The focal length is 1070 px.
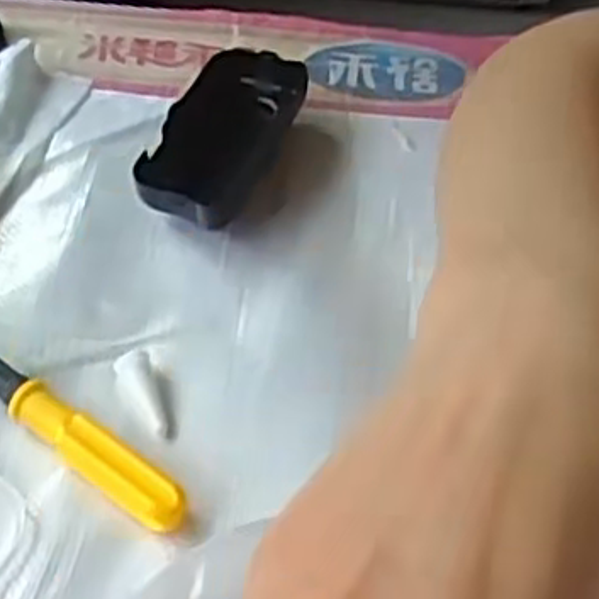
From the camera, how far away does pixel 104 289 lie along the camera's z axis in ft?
1.52

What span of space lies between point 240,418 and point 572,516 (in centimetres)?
24.0

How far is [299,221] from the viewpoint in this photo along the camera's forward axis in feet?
1.66

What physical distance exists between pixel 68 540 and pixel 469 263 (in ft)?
0.66

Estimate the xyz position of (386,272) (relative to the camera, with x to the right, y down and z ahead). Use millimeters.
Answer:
(39, -12, 484)

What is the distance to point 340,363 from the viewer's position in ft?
1.47

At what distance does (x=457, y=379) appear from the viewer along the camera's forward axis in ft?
0.74

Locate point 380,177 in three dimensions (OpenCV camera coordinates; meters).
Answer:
(0.040, -0.060, 0.526)

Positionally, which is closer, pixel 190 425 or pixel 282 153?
pixel 190 425

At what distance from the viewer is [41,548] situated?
1.261 feet

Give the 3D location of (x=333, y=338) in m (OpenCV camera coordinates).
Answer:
(0.014, 0.016, 0.461)

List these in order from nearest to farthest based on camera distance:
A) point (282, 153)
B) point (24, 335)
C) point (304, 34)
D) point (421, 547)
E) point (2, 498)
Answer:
point (421, 547), point (2, 498), point (24, 335), point (282, 153), point (304, 34)

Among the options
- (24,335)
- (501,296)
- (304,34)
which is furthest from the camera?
(304,34)

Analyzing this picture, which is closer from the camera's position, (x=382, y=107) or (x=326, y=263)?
(x=326, y=263)

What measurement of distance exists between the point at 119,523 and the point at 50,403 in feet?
0.18

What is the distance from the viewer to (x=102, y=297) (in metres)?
0.46

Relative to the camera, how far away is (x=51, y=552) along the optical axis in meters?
0.38

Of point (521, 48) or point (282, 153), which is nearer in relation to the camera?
point (521, 48)

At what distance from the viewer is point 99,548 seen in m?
0.39

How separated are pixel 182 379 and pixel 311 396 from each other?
0.173 feet

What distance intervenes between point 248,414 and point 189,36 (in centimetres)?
25.3

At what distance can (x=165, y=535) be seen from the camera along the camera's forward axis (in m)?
0.39
